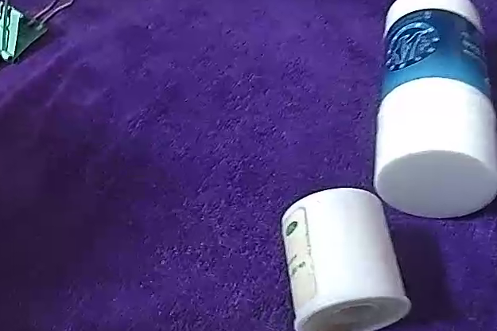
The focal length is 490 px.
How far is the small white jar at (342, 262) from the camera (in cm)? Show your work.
Actual size ≈ 2.7 cm
Opposite edges: (289, 277), (394, 248)
Apparent size = √((394 − 289)² + (277 − 248)²) = 109 px
Depth = focal length × actual size ÷ apparent size = 490 × 2.7 ÷ 109 = 12.1 cm
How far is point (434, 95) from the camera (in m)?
0.128
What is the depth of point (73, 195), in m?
0.165
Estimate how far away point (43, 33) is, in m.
0.211
